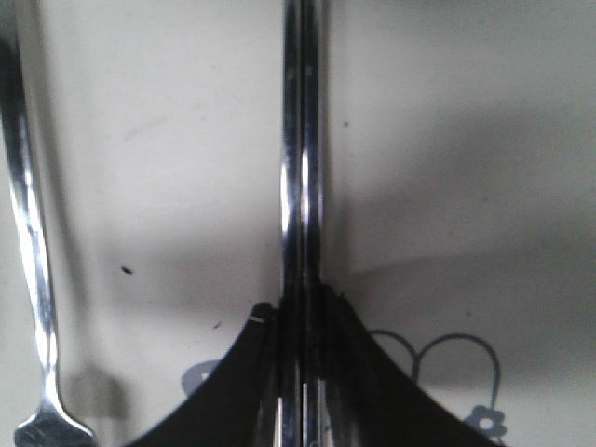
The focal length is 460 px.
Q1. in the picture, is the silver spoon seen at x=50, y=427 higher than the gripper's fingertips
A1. No.

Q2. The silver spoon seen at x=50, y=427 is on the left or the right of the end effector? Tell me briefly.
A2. That's left.

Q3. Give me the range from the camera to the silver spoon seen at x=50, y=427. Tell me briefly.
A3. The camera is 12.2cm from the silver spoon seen at x=50, y=427.

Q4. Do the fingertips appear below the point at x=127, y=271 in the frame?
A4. Yes.

